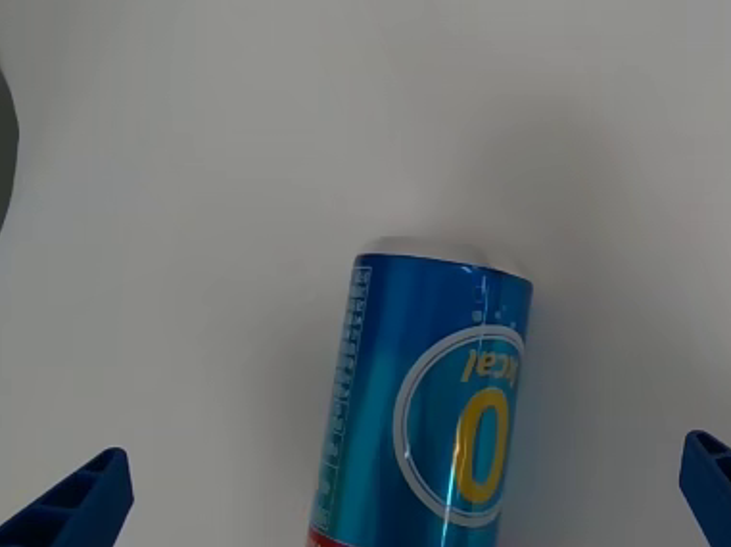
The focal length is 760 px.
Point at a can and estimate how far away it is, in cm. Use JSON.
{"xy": [423, 494], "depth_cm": 18.8}
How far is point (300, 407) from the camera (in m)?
0.260
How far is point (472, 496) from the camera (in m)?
0.193
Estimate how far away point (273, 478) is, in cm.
25.9
